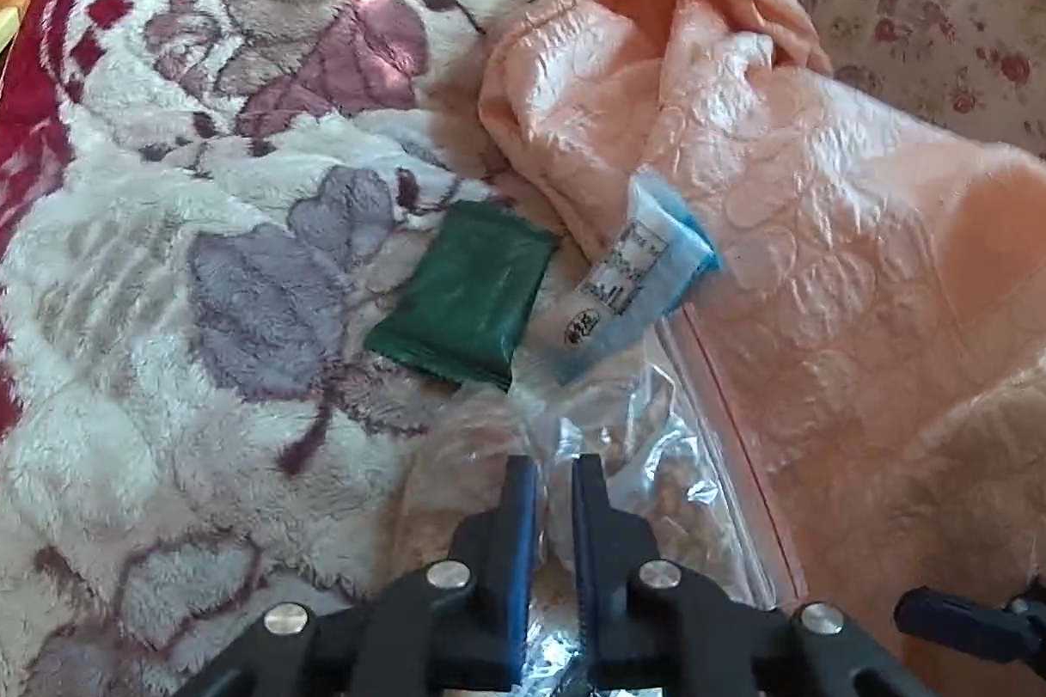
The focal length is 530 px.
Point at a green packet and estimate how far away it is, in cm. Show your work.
Pixel: (463, 295)
Edge pixels: (414, 271), (530, 313)
Span in the image = √((530 - 414)² + (313 - 271)²) = 123 px
Actual span ≈ 4.9 cm
Distance = focal length × actual span / span in the image = 530 × 4.9 / 123 = 21.1 cm
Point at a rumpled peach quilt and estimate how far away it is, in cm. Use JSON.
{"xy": [859, 278], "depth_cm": 16.9}
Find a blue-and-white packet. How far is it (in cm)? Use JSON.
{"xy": [635, 278], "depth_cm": 18.4}
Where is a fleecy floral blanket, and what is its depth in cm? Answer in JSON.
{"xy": [154, 278], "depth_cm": 15.9}
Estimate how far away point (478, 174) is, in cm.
27.1
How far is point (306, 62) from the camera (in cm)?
24.6
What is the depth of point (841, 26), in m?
0.294
